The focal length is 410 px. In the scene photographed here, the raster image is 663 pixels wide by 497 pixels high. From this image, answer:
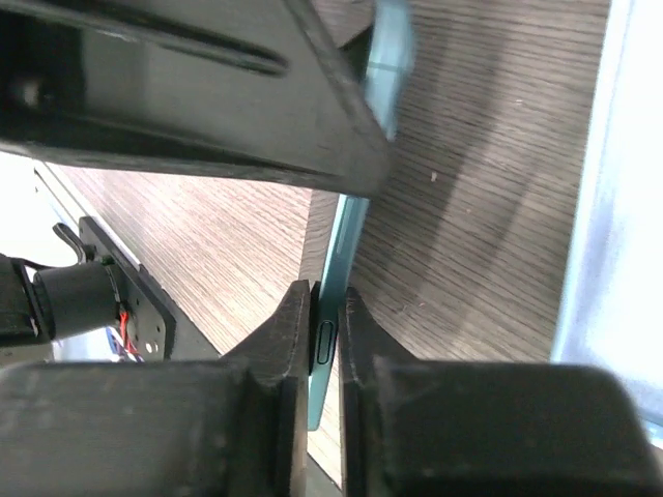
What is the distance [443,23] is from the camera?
0.134m

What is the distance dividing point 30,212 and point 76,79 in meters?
0.634

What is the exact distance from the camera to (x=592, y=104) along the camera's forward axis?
0.110m

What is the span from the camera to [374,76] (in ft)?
0.308

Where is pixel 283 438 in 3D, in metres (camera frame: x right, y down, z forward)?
(-0.008, 0.029, 0.062)

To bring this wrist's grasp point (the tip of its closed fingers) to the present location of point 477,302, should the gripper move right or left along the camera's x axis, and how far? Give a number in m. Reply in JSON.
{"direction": "right", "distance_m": 0.054}

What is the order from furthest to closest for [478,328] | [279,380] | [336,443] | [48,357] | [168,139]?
[48,357]
[336,443]
[478,328]
[168,139]
[279,380]

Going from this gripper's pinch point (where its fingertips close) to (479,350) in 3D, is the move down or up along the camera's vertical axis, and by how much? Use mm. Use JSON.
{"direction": "down", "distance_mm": 19}

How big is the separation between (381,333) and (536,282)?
62 mm

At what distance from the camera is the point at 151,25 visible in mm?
74

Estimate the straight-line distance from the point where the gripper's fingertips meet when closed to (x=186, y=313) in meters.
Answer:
0.193

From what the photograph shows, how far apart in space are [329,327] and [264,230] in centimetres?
11.1

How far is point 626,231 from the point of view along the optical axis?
4.28 inches

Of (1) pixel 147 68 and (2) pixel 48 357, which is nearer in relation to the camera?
(1) pixel 147 68

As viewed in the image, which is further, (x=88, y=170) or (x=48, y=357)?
(x=88, y=170)

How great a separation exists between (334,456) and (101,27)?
0.211 meters

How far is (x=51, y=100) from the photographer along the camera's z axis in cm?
7.6

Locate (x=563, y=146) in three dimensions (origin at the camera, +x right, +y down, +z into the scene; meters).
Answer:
(0.066, -0.029, 0.116)

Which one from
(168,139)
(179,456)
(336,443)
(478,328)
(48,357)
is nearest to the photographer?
(179,456)

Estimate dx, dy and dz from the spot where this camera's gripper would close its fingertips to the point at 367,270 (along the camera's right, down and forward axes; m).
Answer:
(0.018, -0.008, 0.026)

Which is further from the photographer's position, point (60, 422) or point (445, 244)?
point (445, 244)

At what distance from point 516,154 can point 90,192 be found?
42.4cm

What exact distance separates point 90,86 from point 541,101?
11.6 centimetres

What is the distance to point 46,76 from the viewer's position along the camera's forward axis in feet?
0.243

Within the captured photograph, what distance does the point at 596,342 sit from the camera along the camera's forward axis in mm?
118

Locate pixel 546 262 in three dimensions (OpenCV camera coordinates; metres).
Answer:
(0.066, 0.004, 0.125)

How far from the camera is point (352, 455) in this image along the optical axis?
62 mm
